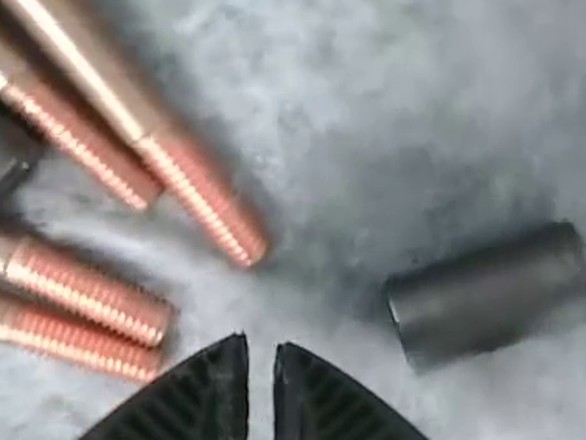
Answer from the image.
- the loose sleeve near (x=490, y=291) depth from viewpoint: 4.9 inches
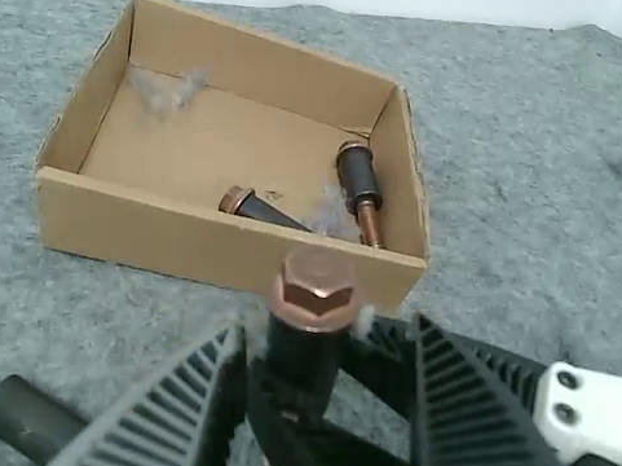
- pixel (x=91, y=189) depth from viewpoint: 7.7 inches
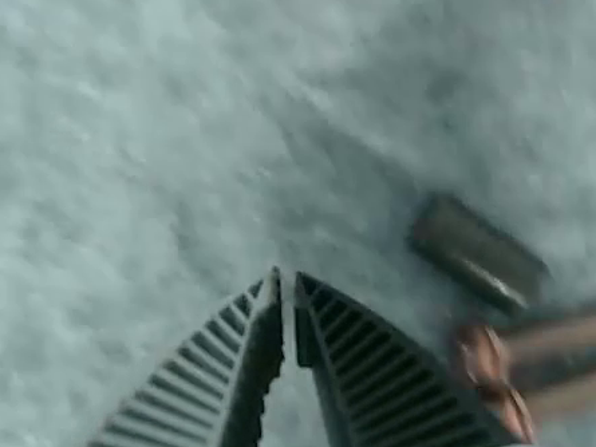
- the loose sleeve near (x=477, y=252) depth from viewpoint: 6.2 inches
